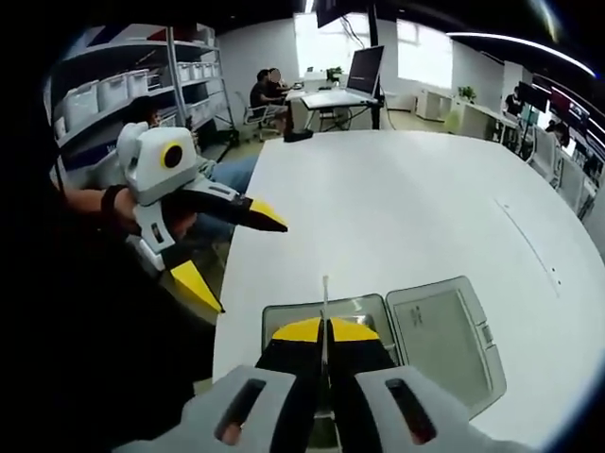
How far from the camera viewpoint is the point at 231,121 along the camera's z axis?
3.125 metres

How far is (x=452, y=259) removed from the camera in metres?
0.249

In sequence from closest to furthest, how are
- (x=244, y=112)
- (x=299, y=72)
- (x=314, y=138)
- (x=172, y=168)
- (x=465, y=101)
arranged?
1. (x=172, y=168)
2. (x=314, y=138)
3. (x=465, y=101)
4. (x=299, y=72)
5. (x=244, y=112)

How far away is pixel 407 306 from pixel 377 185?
275 mm

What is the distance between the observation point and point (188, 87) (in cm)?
173.4

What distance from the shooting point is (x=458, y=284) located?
0.191 meters

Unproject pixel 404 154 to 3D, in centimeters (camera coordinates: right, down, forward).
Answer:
(24.8, -21.9, 50.8)

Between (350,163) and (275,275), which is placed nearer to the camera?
(275,275)

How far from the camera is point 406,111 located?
392.9cm

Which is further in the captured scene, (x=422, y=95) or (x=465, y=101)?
(x=422, y=95)

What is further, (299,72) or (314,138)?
(299,72)

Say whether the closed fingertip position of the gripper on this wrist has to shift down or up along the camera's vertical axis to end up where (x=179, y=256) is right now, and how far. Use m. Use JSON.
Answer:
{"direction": "up", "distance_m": 0.035}

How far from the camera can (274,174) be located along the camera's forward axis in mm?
467

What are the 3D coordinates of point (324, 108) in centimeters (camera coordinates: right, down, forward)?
(2.5, -44.1, 62.4)

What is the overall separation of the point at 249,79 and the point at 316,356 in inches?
195.32

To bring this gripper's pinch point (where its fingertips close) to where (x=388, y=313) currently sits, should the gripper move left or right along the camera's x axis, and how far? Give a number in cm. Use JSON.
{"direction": "right", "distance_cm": 5.5}

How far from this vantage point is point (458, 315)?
6.80 inches

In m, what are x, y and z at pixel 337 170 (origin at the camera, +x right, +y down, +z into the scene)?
(0.045, -0.140, 0.451)

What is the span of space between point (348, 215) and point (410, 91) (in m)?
5.045

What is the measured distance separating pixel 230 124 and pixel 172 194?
3.972 meters

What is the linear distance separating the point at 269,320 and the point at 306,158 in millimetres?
445

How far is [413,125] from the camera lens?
3214 millimetres

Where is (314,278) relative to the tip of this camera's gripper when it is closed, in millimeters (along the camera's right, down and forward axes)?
(-16, 7, 125)

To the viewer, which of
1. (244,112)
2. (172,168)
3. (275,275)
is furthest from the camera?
(244,112)

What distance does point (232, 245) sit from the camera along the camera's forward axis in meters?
0.306

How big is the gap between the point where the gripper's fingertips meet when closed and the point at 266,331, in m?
0.082

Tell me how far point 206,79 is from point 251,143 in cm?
141.3
